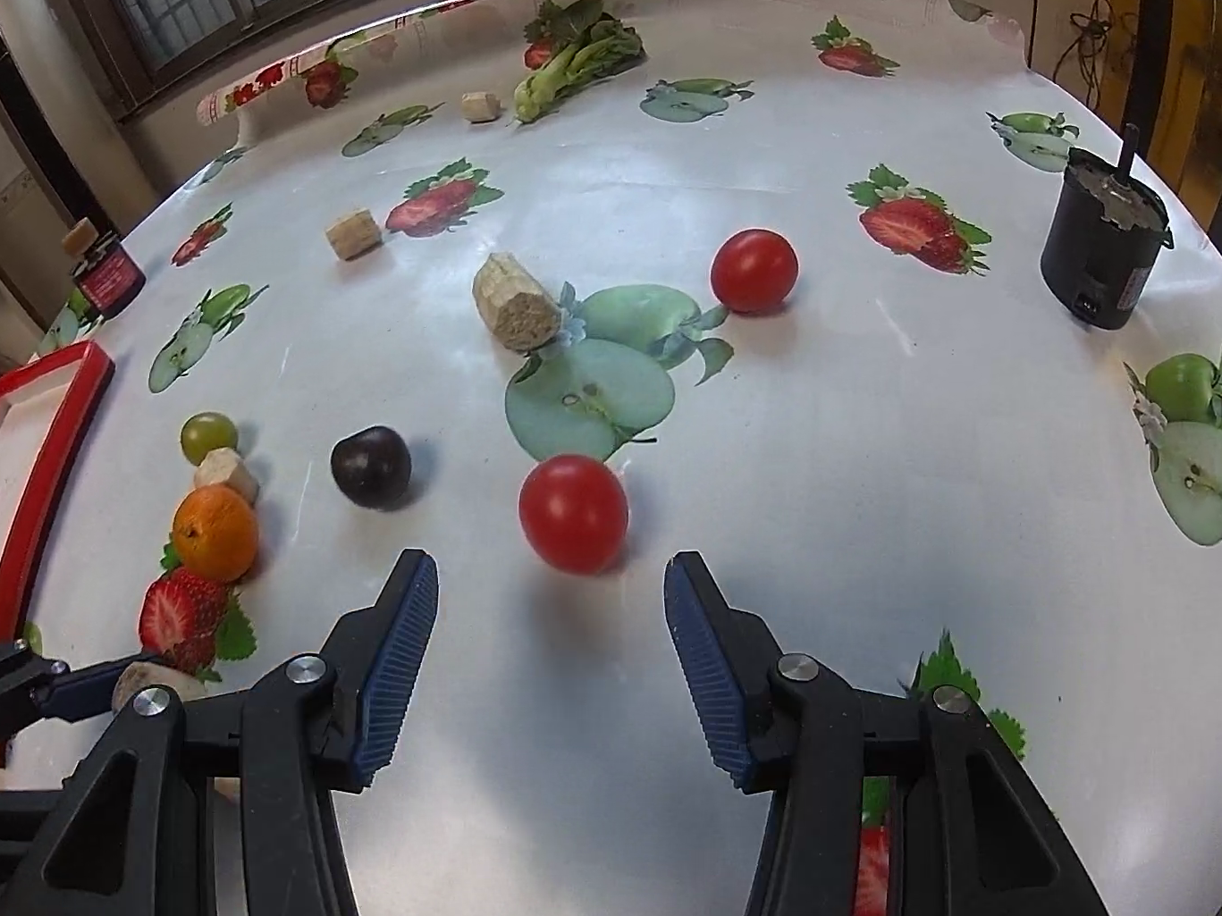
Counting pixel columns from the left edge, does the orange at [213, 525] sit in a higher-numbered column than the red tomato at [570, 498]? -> no
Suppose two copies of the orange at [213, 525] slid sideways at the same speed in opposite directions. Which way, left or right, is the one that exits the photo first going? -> left
